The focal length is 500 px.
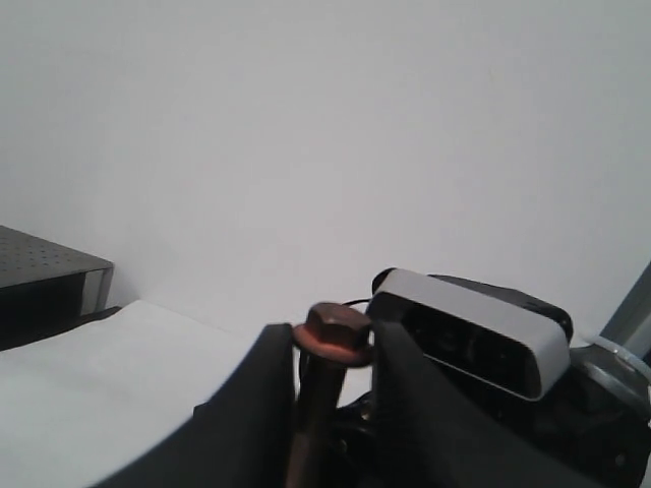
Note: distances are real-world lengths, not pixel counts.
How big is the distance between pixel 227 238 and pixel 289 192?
0.402ft

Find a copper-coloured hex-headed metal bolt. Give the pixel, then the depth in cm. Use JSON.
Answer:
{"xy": [334, 337], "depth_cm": 11.3}

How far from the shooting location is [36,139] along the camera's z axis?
0.834 metres

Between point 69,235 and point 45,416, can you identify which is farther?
point 69,235

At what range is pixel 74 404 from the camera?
19.61 inches

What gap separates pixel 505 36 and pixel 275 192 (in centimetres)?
38.9

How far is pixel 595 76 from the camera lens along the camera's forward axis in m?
0.670

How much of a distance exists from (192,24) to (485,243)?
54.2 cm

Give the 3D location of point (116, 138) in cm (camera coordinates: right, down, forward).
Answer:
(-33.4, -13.4, 80.6)

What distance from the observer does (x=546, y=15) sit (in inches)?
26.57

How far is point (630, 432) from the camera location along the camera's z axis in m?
0.291

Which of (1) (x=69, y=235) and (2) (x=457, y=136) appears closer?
(2) (x=457, y=136)

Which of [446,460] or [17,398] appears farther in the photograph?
[17,398]

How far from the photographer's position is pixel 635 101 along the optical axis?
2.175ft

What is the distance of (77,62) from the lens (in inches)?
31.81

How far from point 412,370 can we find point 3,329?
2.236 feet

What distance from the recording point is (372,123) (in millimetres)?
729

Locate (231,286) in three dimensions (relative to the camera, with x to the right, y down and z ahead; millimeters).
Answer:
(-148, 100, 783)
